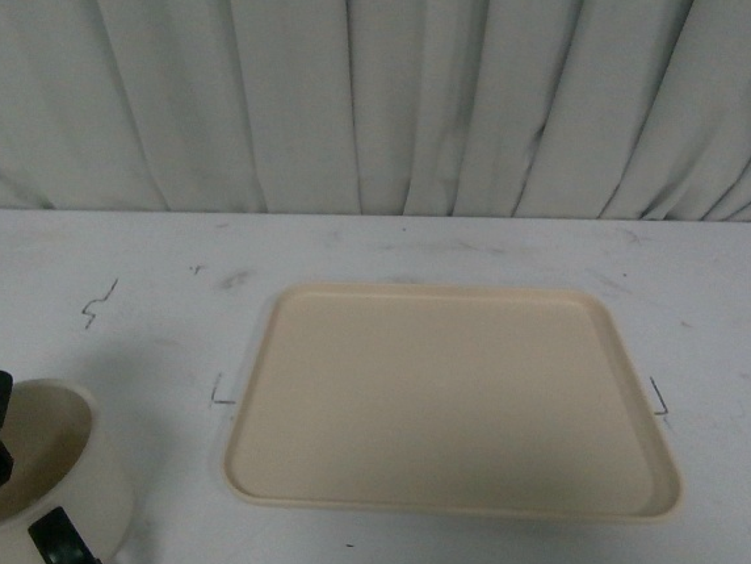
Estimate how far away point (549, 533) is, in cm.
31.8
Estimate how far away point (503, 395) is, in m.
0.406
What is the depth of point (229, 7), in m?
0.456
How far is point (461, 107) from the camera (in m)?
0.516
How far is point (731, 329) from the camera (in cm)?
46.3
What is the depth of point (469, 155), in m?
0.539
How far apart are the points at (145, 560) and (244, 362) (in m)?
0.152
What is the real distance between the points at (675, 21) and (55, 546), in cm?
59.3
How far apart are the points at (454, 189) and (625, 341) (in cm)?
23.4
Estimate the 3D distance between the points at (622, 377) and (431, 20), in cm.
34.0
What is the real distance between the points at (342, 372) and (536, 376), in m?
0.161
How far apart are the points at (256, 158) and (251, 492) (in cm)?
34.5
